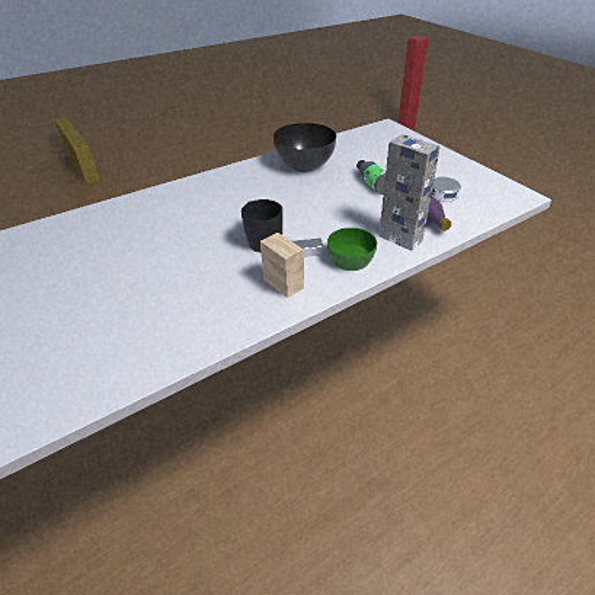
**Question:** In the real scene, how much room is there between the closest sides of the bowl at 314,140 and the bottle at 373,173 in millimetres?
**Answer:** 79 millimetres

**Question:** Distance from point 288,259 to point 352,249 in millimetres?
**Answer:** 229 millimetres

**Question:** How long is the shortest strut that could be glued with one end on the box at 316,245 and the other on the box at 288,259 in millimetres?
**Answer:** 52 millimetres

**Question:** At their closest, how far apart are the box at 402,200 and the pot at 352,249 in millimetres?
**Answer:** 60 millimetres

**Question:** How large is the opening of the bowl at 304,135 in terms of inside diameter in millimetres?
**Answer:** 183 millimetres

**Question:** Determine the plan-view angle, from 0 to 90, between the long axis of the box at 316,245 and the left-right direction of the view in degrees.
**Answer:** 9 degrees

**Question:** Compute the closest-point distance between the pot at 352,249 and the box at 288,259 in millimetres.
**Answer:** 92 millimetres

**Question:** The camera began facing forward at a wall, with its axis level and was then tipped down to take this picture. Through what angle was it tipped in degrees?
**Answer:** 43 degrees

